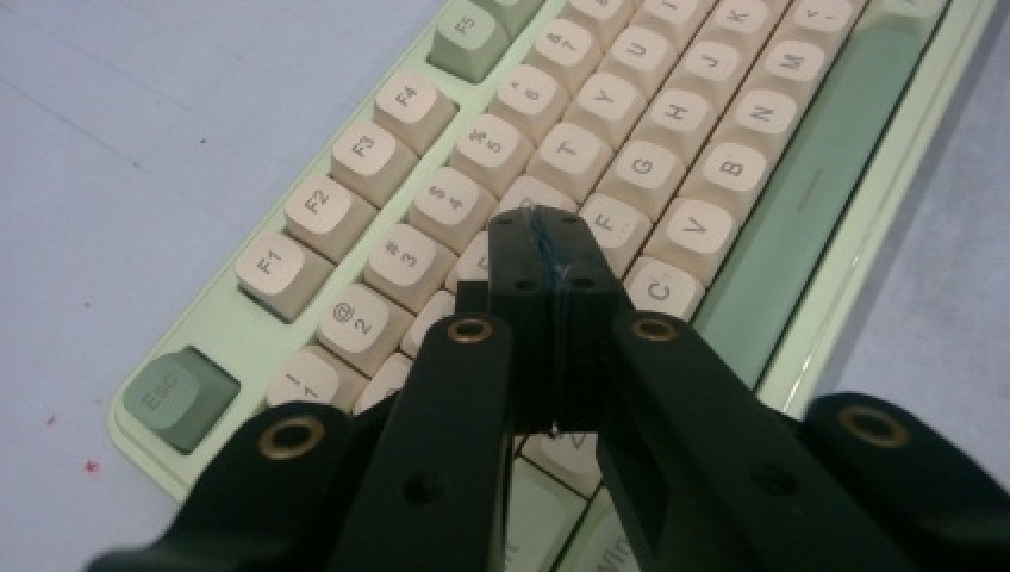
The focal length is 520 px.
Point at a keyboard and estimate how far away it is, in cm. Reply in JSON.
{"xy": [720, 125], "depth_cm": 13.6}
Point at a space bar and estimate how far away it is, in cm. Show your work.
Pixel: (742, 320)
Edges: (780, 169), (846, 202)
Size in pixels = sqrt((846 - 780)^2 + (202 - 169)^2) = 74 px
Physical size: about 1.7 cm
Distance from the camera = focal length * physical size / size in pixels = 520 * 1.7 / 74 = 11.9 cm
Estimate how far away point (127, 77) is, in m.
0.221
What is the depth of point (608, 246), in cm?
12.3
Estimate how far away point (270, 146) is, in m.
0.193
